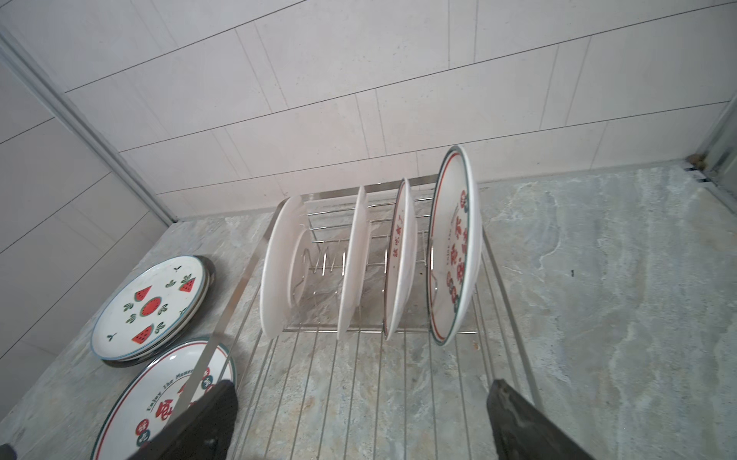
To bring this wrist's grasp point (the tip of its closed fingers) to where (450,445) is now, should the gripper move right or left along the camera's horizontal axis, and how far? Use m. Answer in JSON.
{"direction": "right", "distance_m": 0.100}

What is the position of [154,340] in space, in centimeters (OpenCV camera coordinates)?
(-31.5, 13.5, 40.7)

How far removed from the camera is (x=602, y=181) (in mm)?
435

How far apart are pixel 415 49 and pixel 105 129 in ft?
2.352

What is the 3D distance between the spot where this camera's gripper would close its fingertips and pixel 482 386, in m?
0.263

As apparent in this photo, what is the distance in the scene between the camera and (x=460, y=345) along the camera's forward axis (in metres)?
0.326

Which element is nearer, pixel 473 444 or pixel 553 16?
pixel 473 444

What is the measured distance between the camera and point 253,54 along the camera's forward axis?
0.450m

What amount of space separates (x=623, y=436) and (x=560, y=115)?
16.96 inches

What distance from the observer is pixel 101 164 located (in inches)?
25.33

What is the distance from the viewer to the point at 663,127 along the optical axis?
16.51 inches

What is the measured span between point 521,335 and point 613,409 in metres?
0.093

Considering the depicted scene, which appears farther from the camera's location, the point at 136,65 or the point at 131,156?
the point at 131,156

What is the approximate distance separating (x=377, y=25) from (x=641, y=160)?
1.665 ft

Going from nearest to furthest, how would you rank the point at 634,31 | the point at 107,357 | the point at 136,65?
the point at 634,31
the point at 107,357
the point at 136,65

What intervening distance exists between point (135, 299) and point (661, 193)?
92.1 centimetres

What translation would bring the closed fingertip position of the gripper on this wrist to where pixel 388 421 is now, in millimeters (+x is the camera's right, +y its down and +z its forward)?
(40, 135, 200)

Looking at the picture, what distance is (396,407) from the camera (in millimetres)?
301

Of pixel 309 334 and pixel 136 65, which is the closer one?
pixel 309 334

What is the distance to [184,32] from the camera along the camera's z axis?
0.444 metres

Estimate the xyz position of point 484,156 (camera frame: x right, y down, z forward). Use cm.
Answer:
(25.5, -16.6, 50.5)

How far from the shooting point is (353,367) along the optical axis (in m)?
0.345

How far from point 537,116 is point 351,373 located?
49.3cm

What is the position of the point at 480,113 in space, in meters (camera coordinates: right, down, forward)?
(0.221, -0.221, 0.455)

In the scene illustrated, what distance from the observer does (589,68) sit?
0.386 metres

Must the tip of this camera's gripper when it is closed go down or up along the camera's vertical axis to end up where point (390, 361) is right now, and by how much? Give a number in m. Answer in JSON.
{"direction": "down", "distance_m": 0.088}

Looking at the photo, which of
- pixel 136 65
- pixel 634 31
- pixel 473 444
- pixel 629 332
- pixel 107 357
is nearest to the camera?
pixel 473 444
